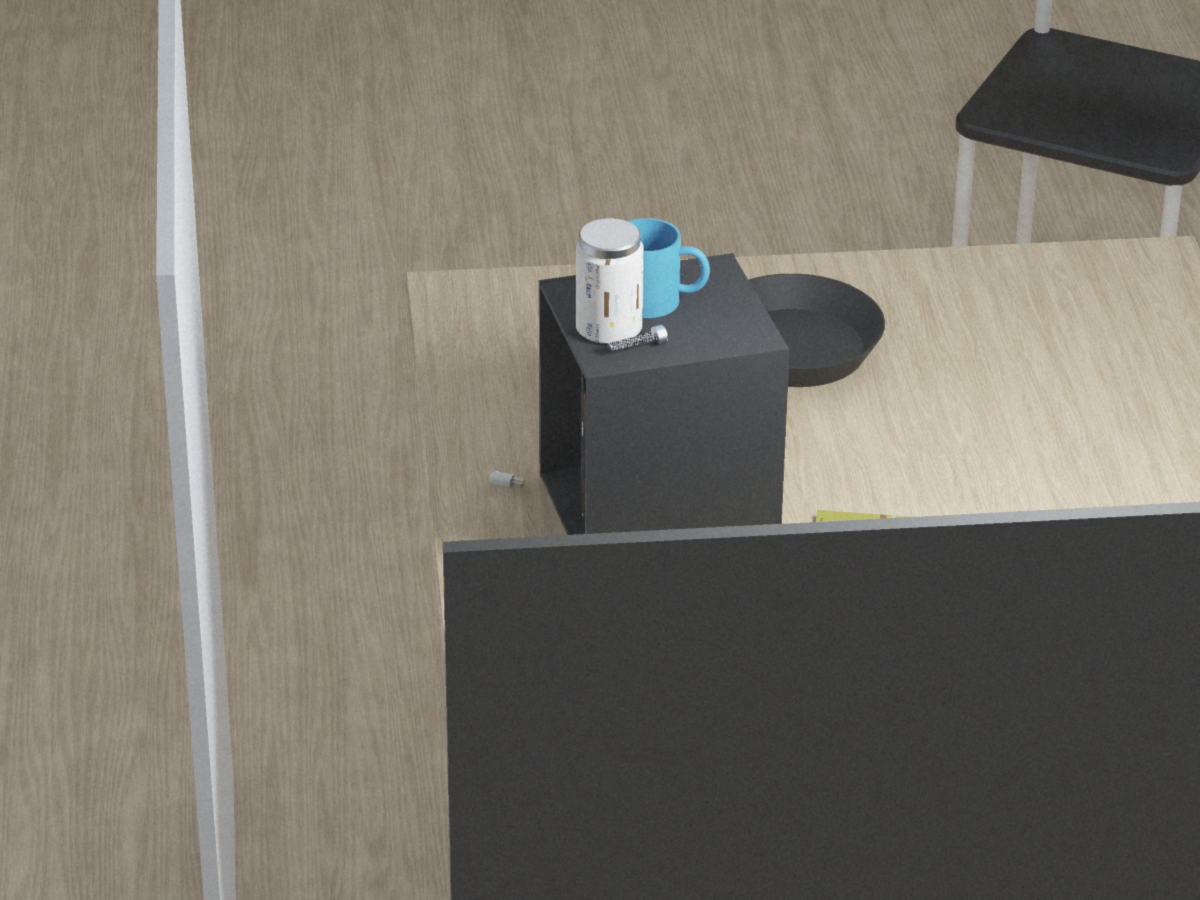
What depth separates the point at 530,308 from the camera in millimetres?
4809

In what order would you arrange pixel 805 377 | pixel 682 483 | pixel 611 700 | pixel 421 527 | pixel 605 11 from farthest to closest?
pixel 605 11 → pixel 421 527 → pixel 805 377 → pixel 682 483 → pixel 611 700

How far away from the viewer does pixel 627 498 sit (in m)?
4.249

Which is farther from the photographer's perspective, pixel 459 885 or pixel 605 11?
pixel 605 11

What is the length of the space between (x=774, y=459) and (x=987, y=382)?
0.503 m

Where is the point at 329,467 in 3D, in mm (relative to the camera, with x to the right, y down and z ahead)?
(-470, 30, 6076)

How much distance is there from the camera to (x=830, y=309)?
4792 mm

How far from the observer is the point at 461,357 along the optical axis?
4.706 metres

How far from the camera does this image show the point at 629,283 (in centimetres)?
415.0

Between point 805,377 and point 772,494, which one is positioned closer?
point 772,494

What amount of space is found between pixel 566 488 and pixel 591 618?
1.932 feet

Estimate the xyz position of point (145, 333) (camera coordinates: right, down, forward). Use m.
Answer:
(-0.835, -0.214, 6.426)

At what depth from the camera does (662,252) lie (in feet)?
13.772

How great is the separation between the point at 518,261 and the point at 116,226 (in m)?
0.786

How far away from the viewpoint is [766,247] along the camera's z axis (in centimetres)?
669.2

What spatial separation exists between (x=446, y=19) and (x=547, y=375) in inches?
125.28

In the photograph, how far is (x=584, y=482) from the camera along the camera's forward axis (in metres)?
4.317
